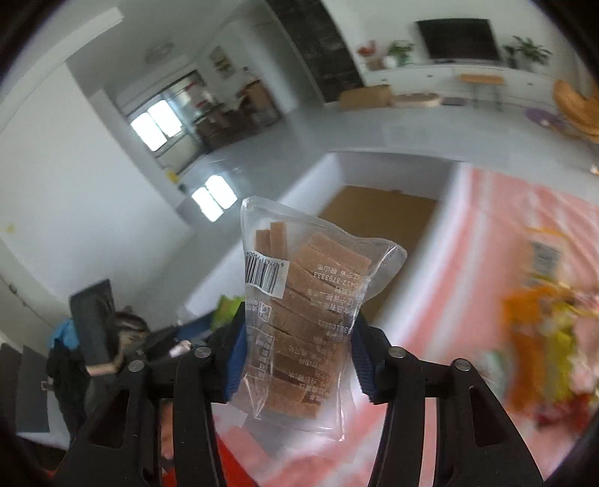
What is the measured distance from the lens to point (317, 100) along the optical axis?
3372 mm

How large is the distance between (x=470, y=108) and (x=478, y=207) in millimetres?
2146

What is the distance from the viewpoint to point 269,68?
9.882 ft

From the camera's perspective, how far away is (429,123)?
5.037ft

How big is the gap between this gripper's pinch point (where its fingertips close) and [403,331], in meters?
0.13

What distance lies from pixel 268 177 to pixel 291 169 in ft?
0.86

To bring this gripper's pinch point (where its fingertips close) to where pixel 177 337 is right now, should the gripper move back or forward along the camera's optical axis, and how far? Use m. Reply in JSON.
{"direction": "forward", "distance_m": 0.076}

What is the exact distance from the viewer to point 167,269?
76.69 inches

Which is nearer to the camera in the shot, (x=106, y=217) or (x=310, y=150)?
(x=106, y=217)

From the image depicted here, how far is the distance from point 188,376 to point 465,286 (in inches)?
13.31

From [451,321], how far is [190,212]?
290.9 centimetres

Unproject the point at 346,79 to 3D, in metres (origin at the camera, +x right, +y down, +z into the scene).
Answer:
(0.635, -2.156, 2.338)

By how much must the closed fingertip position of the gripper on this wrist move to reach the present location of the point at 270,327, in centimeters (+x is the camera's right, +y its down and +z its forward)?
(-1.4, 0.1, -2.5)

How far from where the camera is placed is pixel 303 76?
311.2 centimetres

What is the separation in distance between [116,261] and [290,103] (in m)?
3.65

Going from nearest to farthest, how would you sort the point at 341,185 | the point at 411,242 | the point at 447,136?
the point at 411,242, the point at 341,185, the point at 447,136

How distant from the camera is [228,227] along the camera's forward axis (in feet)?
6.33

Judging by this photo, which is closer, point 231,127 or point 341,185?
point 341,185

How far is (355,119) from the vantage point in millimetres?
2182

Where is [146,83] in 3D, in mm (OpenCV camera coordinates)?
(-2747, -3006, 2722)

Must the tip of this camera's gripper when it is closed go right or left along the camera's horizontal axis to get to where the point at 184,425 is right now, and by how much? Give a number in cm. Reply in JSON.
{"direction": "left", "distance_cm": 3.3}

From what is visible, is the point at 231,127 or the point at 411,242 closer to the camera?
the point at 411,242

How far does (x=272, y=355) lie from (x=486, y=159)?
64.53 inches

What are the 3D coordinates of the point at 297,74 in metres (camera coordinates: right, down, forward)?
(0.010, -2.981, 3.144)

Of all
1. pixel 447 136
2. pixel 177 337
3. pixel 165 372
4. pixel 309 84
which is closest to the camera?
pixel 165 372

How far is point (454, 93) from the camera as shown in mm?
1522

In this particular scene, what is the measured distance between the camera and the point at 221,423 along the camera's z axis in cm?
26.4
